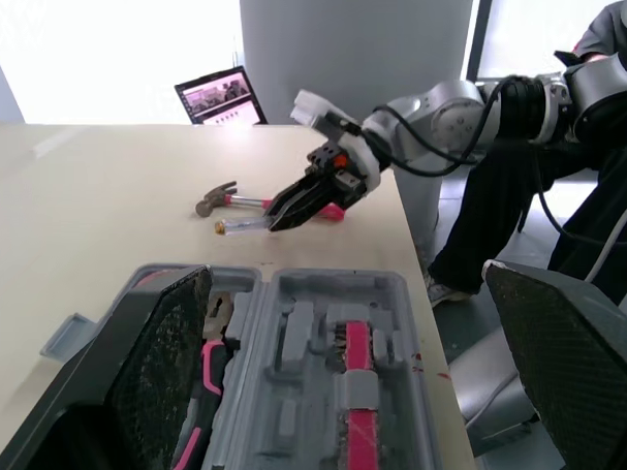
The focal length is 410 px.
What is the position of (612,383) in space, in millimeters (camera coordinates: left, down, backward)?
(-46, 23, -61)

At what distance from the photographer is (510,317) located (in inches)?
3.67

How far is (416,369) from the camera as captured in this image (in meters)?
0.267

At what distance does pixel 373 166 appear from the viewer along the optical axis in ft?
1.226

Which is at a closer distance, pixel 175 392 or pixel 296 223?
pixel 175 392

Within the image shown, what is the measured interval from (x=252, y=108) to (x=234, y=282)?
0.862m

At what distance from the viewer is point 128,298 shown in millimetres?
72

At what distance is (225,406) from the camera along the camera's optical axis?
0.249 m

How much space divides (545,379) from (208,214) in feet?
1.433

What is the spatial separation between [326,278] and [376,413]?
0.433 ft

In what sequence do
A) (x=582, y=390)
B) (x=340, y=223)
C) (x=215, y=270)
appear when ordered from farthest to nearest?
(x=340, y=223)
(x=215, y=270)
(x=582, y=390)

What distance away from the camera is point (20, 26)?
81.7 cm

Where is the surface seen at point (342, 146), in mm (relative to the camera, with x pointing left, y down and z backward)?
(-27, -80, -368)

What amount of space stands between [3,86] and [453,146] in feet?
2.823

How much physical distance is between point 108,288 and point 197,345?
0.318 m

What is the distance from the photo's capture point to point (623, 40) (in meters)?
0.302

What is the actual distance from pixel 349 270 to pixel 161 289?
290 millimetres

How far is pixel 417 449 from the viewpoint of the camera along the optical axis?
0.230m

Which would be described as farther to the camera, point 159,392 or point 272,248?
point 272,248

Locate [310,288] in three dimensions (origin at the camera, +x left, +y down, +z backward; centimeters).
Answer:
(0.2, 4.7, -35.4)

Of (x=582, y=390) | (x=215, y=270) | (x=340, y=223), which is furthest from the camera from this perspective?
(x=340, y=223)

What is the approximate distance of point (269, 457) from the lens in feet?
0.761
